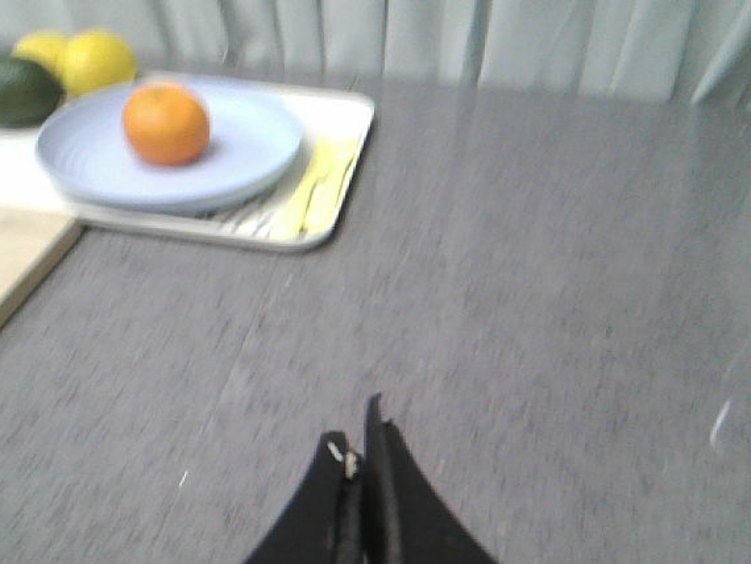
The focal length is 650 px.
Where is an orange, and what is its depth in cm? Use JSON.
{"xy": [164, 117], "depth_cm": 53.7}
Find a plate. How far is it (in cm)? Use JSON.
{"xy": [84, 152], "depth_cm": 58.8}
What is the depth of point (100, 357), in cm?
40.3
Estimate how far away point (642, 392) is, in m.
0.39
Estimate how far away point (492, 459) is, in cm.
35.0
